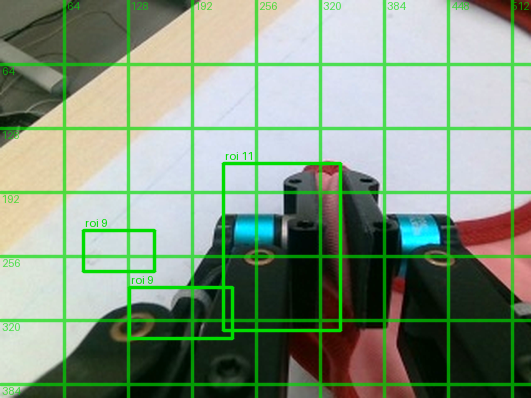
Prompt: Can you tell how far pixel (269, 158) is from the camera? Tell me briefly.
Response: The camera sees pixel (269, 158) at a depth of 6.3 inches.

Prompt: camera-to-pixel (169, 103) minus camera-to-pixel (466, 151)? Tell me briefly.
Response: The depth gap between pixel (466, 151) and the farther pixel (169, 103) is 2.2 inches.

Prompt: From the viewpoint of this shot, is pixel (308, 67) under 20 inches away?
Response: Yes

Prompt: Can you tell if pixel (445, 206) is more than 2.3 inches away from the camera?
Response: Yes

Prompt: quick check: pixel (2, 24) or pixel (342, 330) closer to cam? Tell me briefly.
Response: Of the two, pixel (2, 24) and pixel (342, 330), the one nearest the camera is pixel (342, 330).

